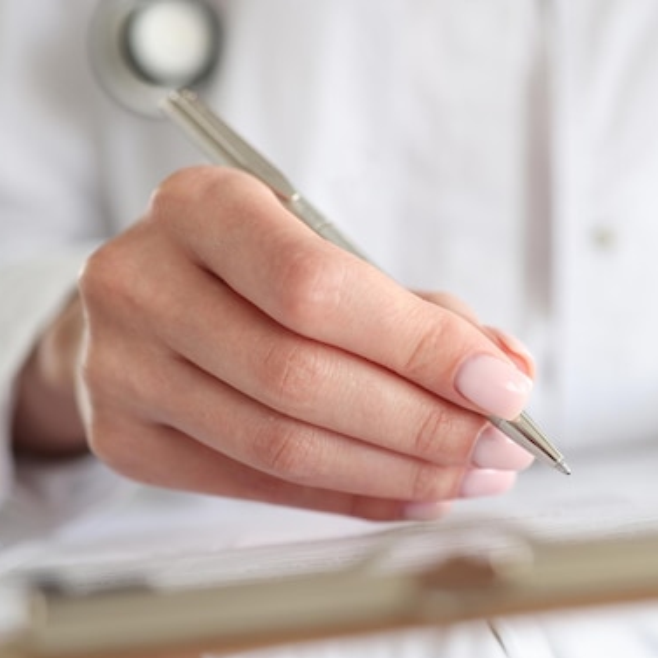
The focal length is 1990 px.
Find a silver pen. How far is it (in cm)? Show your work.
Location: (318, 222)
Edge pixels: (168, 93), (569, 473)
Size in the image = sqrt((569 - 168)^2 + (473 - 93)^2) = 552 px
Physical size: about 12.3 cm
Distance = focal length * physical size / size in the image = 1990 * 12.3 / 552 = 44.3 cm
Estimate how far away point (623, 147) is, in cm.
57.7
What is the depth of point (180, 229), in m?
0.425
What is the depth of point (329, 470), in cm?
41.6
